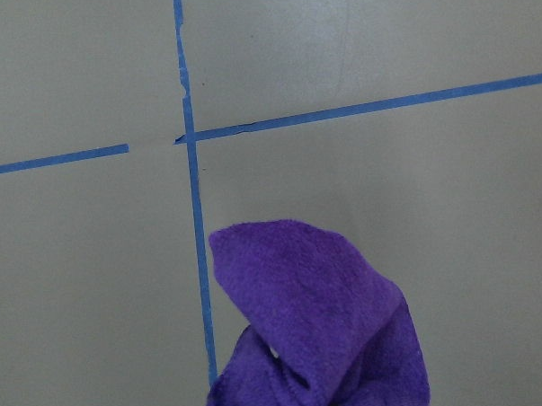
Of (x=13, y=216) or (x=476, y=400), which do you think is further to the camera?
(x=13, y=216)

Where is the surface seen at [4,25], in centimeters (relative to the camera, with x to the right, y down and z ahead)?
(-32.3, -21.6, 50.4)

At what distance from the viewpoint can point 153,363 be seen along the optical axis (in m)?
0.438

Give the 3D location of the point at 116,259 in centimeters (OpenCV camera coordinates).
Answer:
(-16.9, 6.1, 45.5)

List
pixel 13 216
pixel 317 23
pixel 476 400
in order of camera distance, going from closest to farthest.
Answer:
pixel 476 400 → pixel 317 23 → pixel 13 216

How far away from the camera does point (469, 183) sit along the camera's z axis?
41.0 cm

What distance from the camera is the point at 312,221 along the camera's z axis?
0.429 m

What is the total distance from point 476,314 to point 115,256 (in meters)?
0.375

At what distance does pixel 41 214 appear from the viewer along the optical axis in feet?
1.551

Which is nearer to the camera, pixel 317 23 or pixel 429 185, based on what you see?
pixel 429 185

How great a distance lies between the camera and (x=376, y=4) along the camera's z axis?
17.37 inches

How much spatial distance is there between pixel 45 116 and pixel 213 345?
325mm

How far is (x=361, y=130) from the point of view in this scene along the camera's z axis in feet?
1.413

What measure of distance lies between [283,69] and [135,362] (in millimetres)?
350

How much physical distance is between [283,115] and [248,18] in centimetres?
11.9

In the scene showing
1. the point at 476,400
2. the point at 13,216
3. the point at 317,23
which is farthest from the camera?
the point at 13,216

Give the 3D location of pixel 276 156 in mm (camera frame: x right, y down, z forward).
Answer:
(6, -49, 441)

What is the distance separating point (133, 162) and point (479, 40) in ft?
1.271

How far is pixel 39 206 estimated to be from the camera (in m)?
0.474

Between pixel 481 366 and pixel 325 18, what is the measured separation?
1.265 feet

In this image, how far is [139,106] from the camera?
0.468m

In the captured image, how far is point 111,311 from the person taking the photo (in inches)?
17.72

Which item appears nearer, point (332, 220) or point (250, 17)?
point (332, 220)
